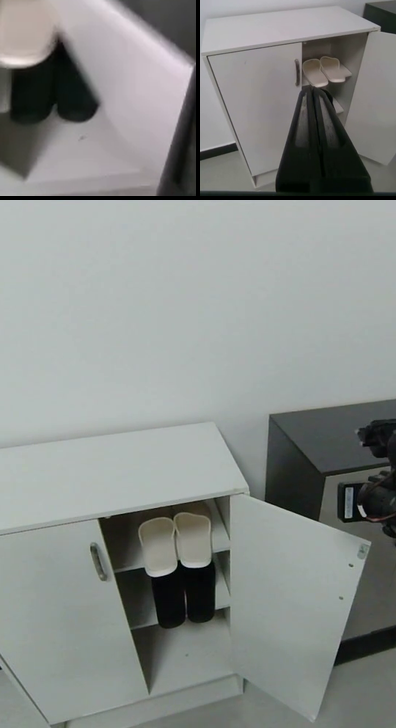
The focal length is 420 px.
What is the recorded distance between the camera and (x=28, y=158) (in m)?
0.986

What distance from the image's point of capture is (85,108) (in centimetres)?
73.4

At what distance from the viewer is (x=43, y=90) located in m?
0.759

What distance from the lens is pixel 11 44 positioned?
1.802 feet

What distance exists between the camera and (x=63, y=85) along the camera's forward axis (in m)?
0.750
